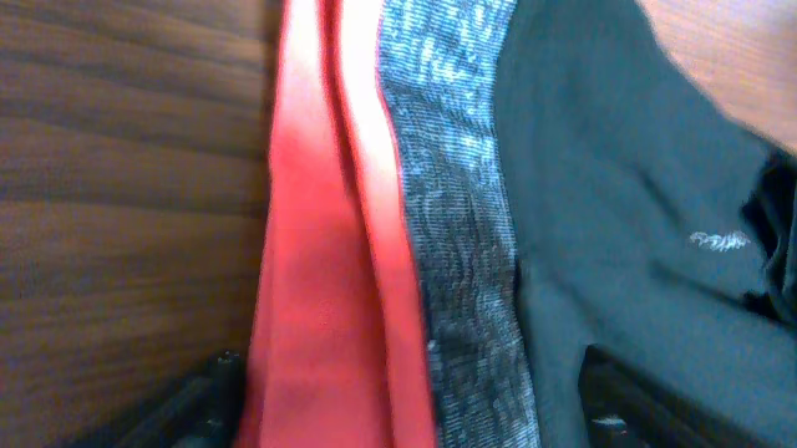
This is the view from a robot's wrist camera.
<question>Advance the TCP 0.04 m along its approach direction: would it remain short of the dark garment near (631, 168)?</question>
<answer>yes</answer>
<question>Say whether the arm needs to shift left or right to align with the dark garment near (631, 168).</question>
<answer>right</answer>
